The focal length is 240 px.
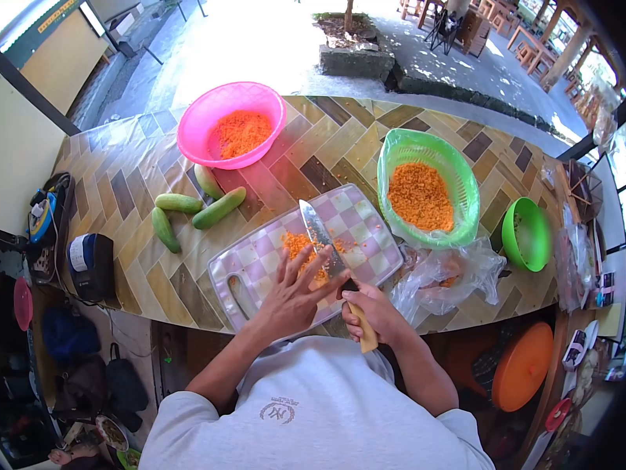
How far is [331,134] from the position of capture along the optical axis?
0.551m

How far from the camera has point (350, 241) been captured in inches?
18.74

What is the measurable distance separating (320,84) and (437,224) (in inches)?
77.19

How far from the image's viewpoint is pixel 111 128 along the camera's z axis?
554 mm

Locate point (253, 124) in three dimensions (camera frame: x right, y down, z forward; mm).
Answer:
(-141, -270, 531)

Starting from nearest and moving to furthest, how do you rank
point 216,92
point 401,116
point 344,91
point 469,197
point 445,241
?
point 445,241 → point 469,197 → point 216,92 → point 401,116 → point 344,91

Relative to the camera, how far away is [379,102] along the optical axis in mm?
585

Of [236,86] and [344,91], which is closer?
[236,86]

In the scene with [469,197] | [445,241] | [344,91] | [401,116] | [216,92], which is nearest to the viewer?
[445,241]

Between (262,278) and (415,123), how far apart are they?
0.564m

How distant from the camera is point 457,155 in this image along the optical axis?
42.1cm

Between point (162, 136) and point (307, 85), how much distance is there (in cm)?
175.0

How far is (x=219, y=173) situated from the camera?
0.518 m

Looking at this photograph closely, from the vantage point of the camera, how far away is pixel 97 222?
470 mm

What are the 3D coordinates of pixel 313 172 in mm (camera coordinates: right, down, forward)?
(3, -137, 524)

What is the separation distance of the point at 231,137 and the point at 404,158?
1.347 ft

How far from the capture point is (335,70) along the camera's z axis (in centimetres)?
183.3

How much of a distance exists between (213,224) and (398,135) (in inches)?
16.35

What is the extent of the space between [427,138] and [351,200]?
207 millimetres

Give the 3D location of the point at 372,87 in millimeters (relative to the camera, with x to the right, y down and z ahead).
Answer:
(599, -1376, 1927)

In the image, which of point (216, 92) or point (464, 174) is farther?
point (216, 92)

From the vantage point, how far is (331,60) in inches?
66.61
